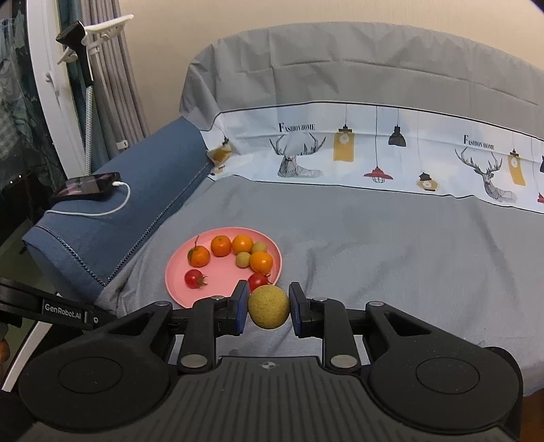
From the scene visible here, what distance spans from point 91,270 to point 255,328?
283mm

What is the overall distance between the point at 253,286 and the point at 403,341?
328 mm

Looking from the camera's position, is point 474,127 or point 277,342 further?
point 474,127

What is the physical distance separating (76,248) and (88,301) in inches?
3.74

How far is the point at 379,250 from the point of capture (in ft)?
1.415

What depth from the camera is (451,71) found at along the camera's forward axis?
51.5 centimetres

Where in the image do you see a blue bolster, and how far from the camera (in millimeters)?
[133,226], 453 millimeters

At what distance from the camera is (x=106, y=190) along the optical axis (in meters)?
0.391

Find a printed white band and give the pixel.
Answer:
(374,153)

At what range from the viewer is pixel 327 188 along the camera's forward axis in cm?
61.7

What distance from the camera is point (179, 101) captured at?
38.10 inches

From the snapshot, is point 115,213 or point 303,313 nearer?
point 303,313

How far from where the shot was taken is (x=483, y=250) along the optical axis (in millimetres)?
375

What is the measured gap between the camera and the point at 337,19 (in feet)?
1.948

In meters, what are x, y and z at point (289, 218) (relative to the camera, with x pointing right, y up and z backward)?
(0.042, 0.022, -0.542)

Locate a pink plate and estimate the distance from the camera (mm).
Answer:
(177, 272), 425 mm

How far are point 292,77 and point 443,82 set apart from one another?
47.5 cm

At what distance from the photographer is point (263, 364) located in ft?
0.187

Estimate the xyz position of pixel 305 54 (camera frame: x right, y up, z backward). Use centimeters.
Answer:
(10.4, 50.7, -61.0)

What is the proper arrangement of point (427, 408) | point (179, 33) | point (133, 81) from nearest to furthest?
point (427, 408), point (179, 33), point (133, 81)

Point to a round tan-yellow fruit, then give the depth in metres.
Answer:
(269, 307), 0.119 metres
